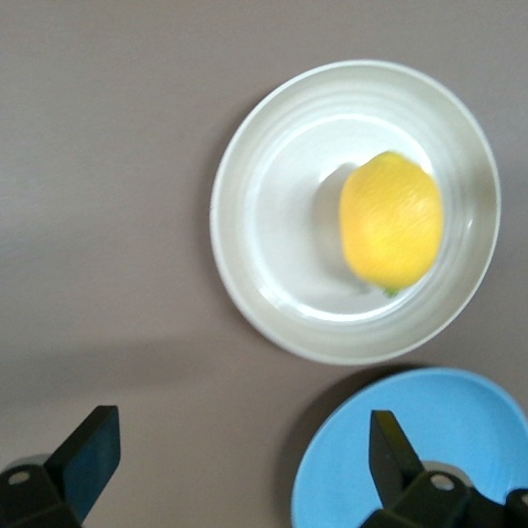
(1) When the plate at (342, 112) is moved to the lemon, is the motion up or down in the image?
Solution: down
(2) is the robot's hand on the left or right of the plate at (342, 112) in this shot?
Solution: left
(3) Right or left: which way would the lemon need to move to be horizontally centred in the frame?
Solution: left
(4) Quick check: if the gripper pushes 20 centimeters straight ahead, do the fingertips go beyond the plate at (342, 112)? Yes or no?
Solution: yes
